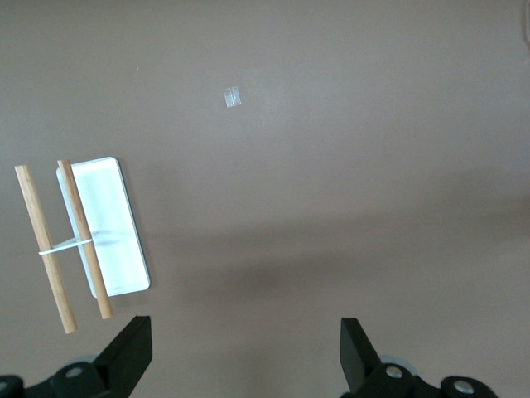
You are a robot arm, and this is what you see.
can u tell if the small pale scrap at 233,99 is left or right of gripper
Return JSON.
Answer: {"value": "left"}
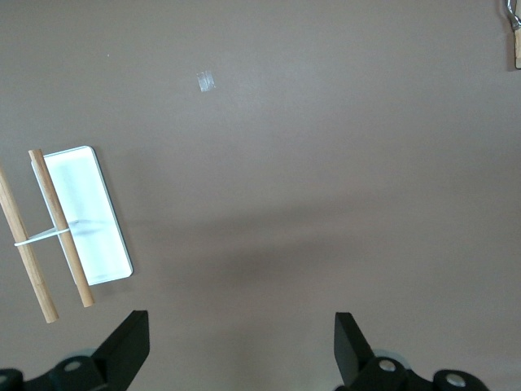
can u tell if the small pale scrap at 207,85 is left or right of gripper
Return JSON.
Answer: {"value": "left"}
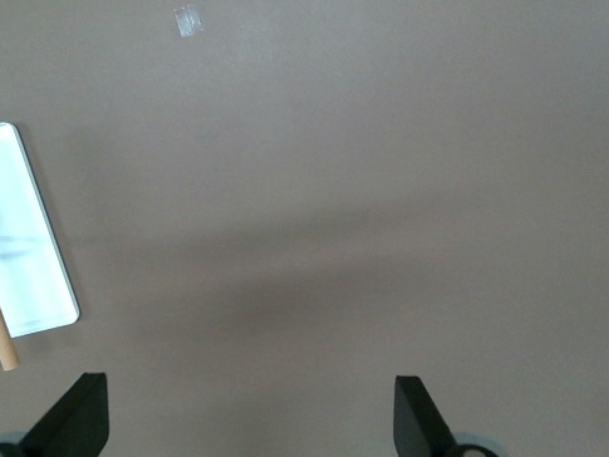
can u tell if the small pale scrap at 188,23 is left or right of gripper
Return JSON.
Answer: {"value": "left"}
